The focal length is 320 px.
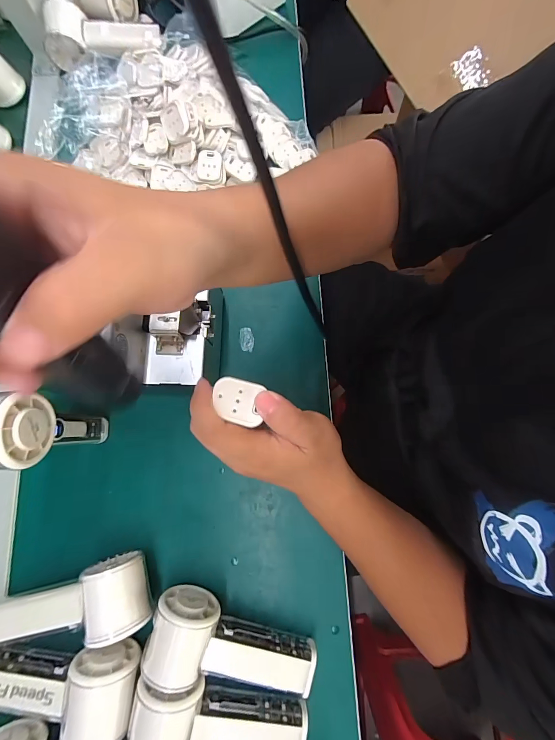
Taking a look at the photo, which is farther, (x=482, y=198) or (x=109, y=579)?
(x=109, y=579)

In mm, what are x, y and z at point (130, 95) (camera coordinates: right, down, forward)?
(-188, -353, 410)

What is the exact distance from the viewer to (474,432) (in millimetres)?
241

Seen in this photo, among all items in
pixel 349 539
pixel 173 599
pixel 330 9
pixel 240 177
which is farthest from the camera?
pixel 330 9

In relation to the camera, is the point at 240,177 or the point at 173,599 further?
the point at 240,177

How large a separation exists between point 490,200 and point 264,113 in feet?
1.094

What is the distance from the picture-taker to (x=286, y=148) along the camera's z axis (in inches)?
16.33

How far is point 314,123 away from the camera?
3.083 feet

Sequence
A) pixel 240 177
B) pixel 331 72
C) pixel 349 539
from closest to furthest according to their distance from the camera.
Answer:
pixel 349 539 → pixel 240 177 → pixel 331 72

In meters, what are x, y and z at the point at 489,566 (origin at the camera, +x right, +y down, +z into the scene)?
(0.146, 0.134, 0.222)

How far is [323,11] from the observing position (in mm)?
684

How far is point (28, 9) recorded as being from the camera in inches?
16.32

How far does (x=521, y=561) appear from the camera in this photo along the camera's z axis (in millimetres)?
195

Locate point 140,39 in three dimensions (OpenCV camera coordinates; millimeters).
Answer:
(-183, -447, 428)

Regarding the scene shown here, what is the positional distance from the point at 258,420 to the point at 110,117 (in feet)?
1.457

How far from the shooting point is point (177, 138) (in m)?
0.402

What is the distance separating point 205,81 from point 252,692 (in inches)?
27.24

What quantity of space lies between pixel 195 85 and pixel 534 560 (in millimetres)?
582

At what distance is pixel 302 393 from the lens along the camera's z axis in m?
0.390

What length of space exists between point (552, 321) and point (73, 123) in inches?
20.75

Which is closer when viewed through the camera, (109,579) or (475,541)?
(475,541)

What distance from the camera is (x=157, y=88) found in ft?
1.361

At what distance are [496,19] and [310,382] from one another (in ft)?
1.643
